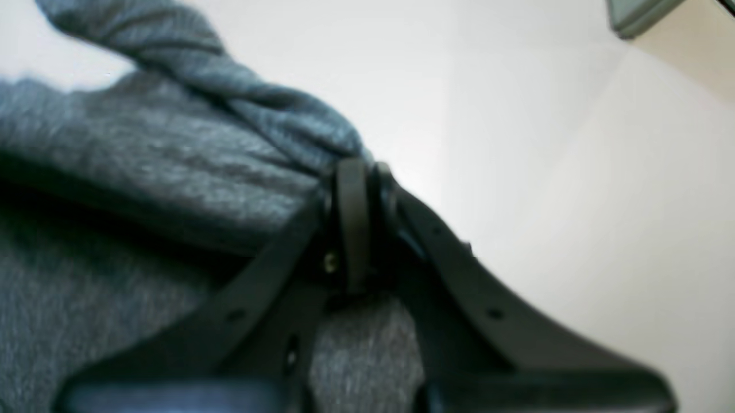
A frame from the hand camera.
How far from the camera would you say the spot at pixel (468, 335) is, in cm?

It's roughly 5.7 cm from the lens.

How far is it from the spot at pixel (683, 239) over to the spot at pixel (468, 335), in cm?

approx 31.8 cm

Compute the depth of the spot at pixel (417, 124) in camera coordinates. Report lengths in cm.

Somewhere near 22.6 cm.

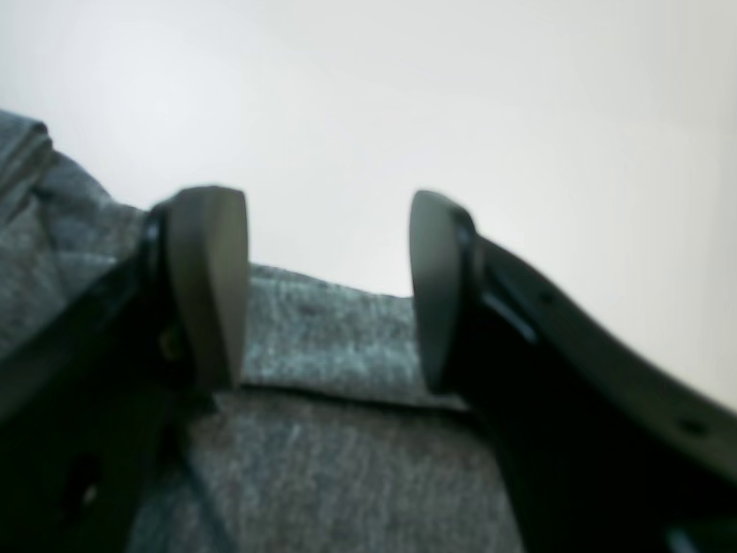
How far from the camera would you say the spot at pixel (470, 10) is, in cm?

It's roughly 26.3 cm from the lens.

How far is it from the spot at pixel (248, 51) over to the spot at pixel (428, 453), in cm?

approx 19.6 cm

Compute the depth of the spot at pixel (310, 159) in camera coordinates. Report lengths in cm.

Somewhere near 21.7 cm.

